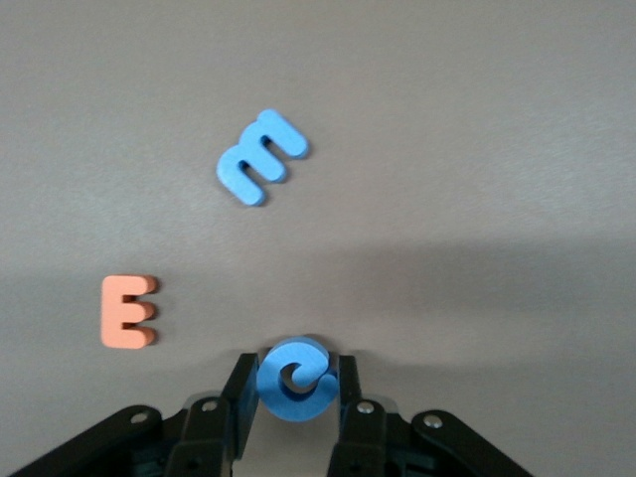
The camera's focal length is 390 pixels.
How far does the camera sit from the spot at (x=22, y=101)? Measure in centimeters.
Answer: 17.3
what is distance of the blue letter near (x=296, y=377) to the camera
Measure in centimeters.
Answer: 15.3
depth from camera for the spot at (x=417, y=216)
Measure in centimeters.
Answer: 16.5
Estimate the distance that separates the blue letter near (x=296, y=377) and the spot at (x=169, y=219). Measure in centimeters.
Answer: 8.8
